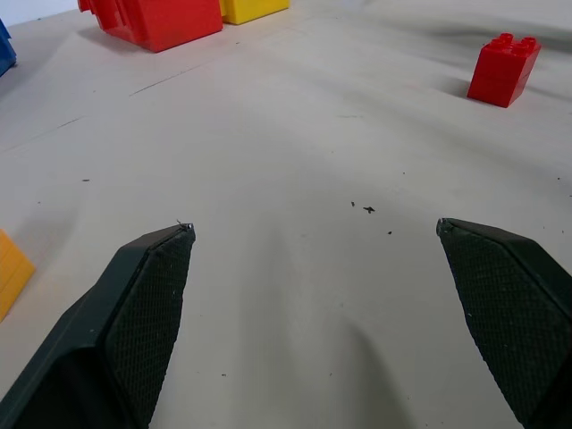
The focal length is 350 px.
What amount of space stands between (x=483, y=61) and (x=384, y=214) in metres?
0.15

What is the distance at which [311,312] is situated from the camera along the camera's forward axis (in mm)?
139

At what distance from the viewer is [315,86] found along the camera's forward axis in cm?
28.3

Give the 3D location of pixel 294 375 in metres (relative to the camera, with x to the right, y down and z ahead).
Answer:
(0.003, 0.056, 0.122)

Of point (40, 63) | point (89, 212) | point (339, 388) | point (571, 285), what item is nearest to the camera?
point (571, 285)

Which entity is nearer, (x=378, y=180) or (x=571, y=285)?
(x=571, y=285)

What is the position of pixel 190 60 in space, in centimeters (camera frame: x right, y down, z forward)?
(-9.4, -15.4, 34.7)

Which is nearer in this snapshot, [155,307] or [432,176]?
[155,307]

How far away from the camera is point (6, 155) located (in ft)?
0.76

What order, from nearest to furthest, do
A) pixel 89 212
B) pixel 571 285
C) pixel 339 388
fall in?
pixel 571 285 < pixel 339 388 < pixel 89 212

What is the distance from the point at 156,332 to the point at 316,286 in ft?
0.28

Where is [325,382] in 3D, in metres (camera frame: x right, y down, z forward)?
(0.013, 0.057, 0.119)

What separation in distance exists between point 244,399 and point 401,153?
0.533 ft

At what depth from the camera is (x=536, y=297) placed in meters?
0.06

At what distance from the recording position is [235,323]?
0.14m

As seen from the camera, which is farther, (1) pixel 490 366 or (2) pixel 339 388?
(2) pixel 339 388

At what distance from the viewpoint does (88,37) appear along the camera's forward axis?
42.4cm

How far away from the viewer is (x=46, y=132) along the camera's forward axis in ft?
0.83

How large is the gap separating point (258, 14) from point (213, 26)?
2.76 inches

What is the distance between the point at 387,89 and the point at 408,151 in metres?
0.08

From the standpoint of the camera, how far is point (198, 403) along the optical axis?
0.11m

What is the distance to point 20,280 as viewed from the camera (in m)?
0.15

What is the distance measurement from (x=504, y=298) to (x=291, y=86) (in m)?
0.25
